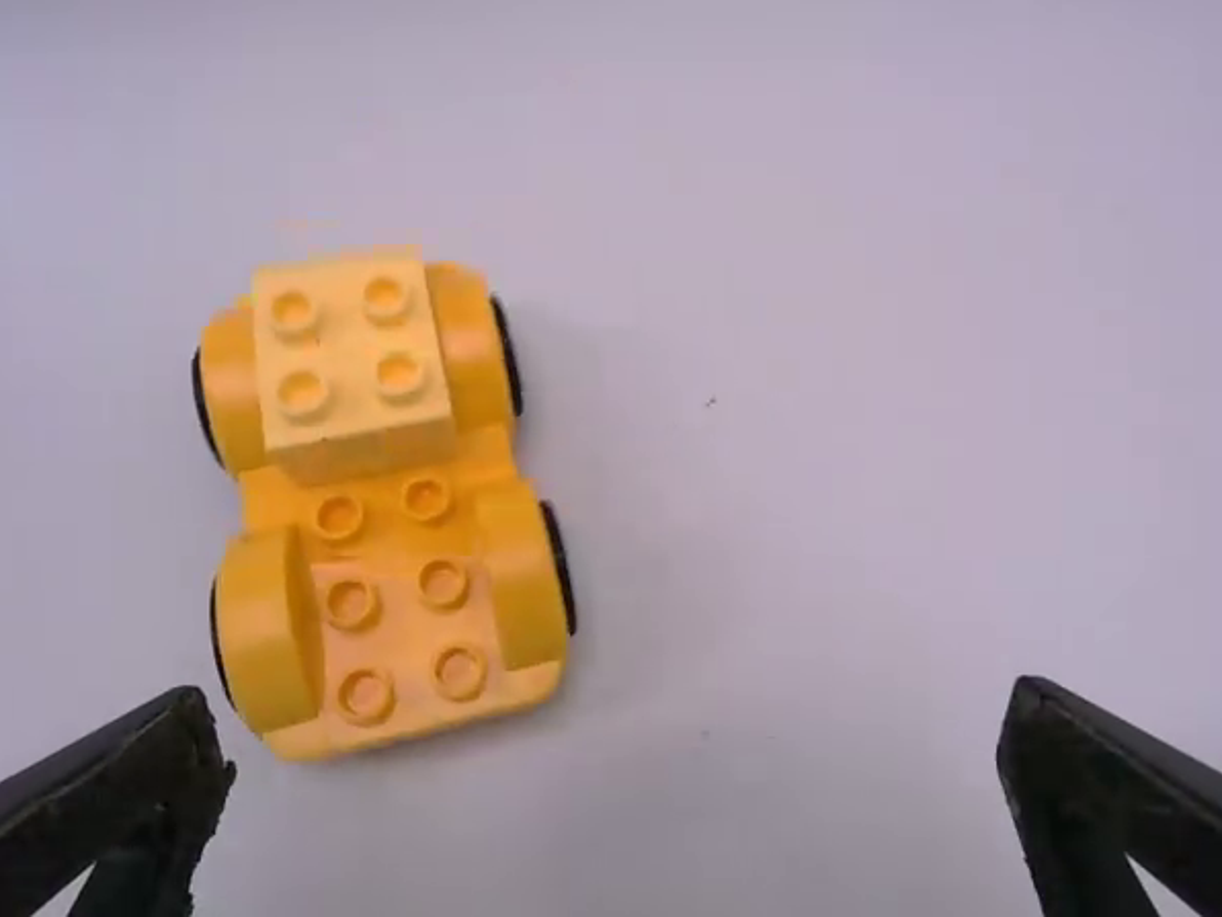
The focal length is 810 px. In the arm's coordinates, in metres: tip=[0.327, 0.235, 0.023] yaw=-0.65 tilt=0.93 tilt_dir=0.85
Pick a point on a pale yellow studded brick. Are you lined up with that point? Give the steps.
Pale yellow studded brick: pixel (349, 362)
Going straight down, the gripper lands at: (582, 774)
Offset right in the image: about -0.043 m
Offset up in the image: about 0.064 m
Image right, in the arm's axes = (cos(yaw), sin(yaw)) = (cos(-0.65), sin(-0.65)) = (0.796, -0.605)
Image up, in the arm's axes = (-sin(yaw), cos(yaw)) = (0.605, 0.796)
Move = offset right * image right + offset up * image up = -0.043 * (0.796, -0.605) + 0.064 * (0.605, 0.796) = (0.004, 0.077) m
Goal = tip + move = (0.327, 0.235) + (0.004, 0.077) = (0.331, 0.312) m
Length of the move = sqrt(0.004^2 + 0.077^2) = 0.077 m
Lined up (within 0.02 m)? 0.077 >= 0.02, so no
